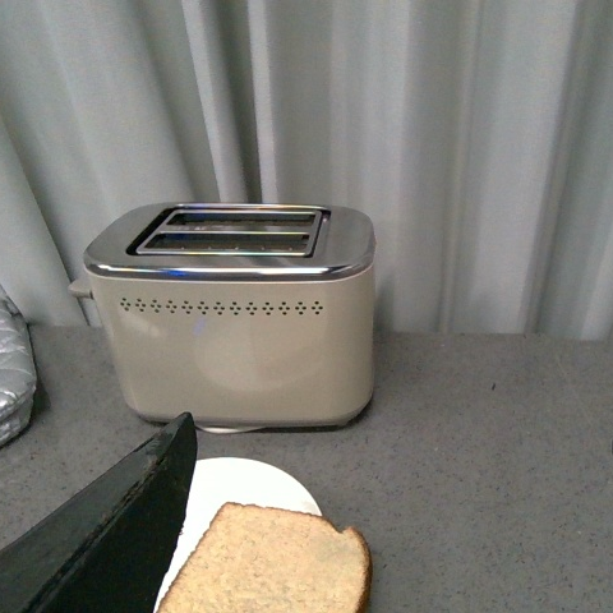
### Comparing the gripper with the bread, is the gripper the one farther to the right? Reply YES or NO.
YES.

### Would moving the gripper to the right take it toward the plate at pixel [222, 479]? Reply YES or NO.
NO.

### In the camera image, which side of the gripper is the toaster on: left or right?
left

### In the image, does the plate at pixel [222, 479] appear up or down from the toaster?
down

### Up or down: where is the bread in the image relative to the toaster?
down

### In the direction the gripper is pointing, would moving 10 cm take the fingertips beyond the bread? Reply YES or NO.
NO.

